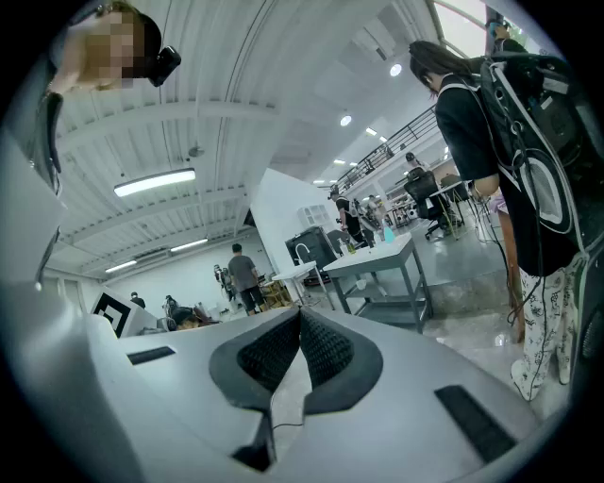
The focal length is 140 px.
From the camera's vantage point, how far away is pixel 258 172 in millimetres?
2418

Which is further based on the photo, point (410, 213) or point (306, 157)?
point (306, 157)

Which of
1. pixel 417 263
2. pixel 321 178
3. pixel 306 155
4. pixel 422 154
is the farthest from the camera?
pixel 321 178

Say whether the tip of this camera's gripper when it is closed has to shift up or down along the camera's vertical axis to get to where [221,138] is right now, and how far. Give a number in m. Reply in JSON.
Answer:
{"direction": "up", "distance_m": 1.460}

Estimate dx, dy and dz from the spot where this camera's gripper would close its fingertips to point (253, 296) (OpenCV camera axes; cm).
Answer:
(-98.9, 112.3, 258.7)

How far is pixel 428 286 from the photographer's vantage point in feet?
3.018

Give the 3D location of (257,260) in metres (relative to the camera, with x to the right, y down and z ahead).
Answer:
(-1.674, 0.817, 5.095)

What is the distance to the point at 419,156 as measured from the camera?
166.07 inches

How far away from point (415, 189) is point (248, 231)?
205.00 inches

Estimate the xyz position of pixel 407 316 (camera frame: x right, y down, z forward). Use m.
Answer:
(0.833, 0.621, 0.906)

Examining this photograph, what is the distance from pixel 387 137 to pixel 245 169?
21.850 feet

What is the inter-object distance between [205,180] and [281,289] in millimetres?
2528

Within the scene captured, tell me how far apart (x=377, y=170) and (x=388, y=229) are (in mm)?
6006

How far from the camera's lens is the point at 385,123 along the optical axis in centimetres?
481.5

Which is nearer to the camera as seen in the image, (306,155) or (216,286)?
(216,286)

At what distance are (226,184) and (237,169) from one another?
47.7 centimetres

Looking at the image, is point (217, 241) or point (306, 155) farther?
point (306, 155)

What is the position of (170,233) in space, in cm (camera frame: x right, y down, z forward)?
(-376.6, -14.9, 321.2)

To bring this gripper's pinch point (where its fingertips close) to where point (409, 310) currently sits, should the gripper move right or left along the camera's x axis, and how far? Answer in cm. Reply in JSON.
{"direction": "right", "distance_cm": 89.2}

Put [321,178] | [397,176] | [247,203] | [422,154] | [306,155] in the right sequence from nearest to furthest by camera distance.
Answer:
[247,203], [422,154], [397,176], [306,155], [321,178]

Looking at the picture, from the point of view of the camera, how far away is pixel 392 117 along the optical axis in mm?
4454

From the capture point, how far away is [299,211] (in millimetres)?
4115

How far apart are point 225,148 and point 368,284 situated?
2.623 metres

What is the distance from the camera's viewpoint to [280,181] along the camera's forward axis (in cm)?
413.6

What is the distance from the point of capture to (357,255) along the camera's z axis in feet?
4.134

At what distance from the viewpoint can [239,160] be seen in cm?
220.4

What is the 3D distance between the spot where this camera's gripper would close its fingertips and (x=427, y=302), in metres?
1.397
